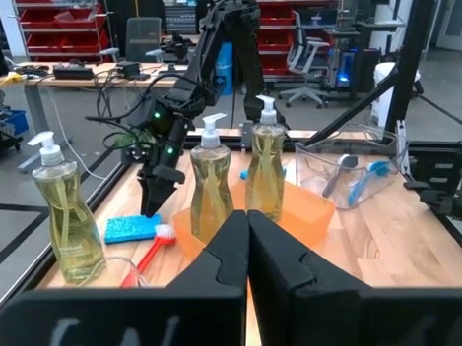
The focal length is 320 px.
Counting only the direction the gripper points, the pump bottle @ (75, 239) is ahead of the jaw tips by 0.323 m.
For a straight-on approach to the pump bottle @ (75, 239), shift the end effector 0.231 m to the left and 0.207 m down.
